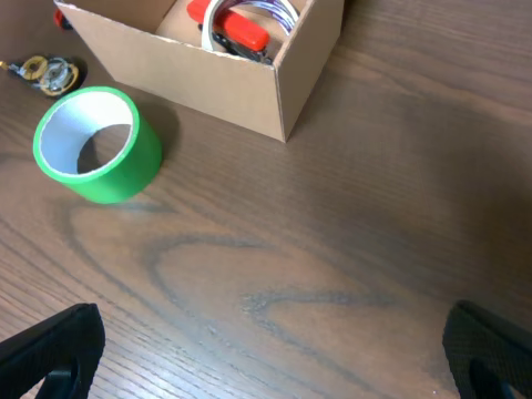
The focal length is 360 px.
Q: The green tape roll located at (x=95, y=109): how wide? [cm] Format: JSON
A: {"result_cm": 9.9}
